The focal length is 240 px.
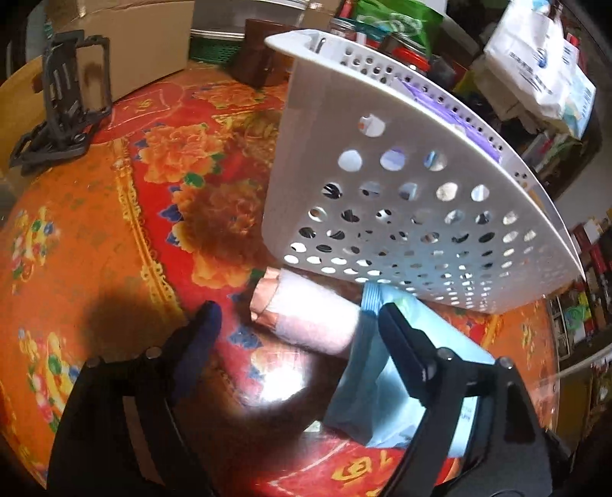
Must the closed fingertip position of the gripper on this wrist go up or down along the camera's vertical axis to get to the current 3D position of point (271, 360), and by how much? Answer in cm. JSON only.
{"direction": "down", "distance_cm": 3.3}

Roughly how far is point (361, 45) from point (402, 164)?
0.20 meters

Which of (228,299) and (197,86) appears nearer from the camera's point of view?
(228,299)

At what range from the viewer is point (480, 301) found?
0.14m

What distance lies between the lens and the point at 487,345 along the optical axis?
169mm

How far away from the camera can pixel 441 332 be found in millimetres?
126

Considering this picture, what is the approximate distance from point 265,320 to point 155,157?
17.6cm

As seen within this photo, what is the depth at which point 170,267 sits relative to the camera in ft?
0.44

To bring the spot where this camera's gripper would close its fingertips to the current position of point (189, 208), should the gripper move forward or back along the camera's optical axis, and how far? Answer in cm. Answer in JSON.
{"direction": "forward", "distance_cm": 2.9}

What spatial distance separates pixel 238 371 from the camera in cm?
11.3

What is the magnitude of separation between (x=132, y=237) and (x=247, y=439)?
146 millimetres

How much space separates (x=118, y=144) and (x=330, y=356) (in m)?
0.27

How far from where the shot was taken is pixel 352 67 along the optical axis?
0.19m

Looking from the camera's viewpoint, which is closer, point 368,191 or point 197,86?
point 368,191

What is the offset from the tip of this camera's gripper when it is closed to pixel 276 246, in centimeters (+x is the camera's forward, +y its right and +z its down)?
(0.3, -1.3, -3.3)

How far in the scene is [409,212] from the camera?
0.270ft

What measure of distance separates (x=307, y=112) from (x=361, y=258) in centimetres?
7.9

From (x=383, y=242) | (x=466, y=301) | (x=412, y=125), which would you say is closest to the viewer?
(x=412, y=125)

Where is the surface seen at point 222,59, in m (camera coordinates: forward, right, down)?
(0.335, -0.149, -0.352)

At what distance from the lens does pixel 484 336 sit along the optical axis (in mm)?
175

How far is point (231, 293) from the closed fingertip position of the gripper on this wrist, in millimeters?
42

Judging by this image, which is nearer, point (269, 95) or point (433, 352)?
point (433, 352)

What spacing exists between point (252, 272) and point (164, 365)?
0.09m

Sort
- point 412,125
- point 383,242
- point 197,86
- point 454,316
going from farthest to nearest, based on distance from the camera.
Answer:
point 197,86, point 454,316, point 383,242, point 412,125

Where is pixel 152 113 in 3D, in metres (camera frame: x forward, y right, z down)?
(0.210, -0.176, -0.154)

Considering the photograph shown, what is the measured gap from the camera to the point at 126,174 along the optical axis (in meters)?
0.16

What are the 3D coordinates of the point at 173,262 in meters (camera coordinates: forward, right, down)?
(0.135, -0.080, 0.013)
